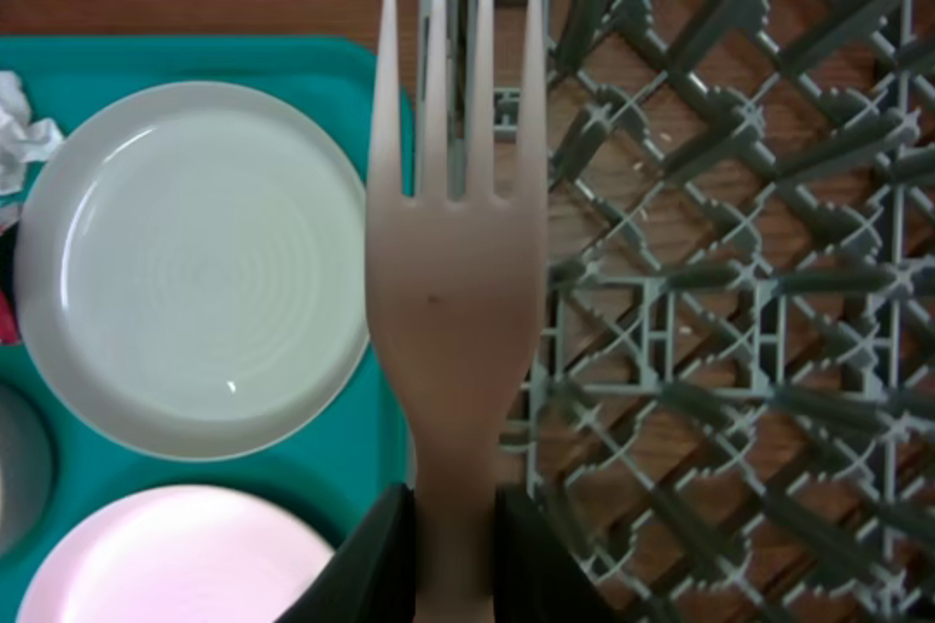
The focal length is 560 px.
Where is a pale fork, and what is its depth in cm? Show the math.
Position in the image: (454, 251)
Endpoints: (367, 305), (542, 305)
Size in pixels = 542 - 367 = 175 px
True size ~ 2.9 cm
Distance = focal length * true size / size in pixels = 560 * 2.9 / 175 = 9.3 cm
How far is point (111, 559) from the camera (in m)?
0.29
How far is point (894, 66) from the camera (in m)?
0.26
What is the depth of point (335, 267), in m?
0.29
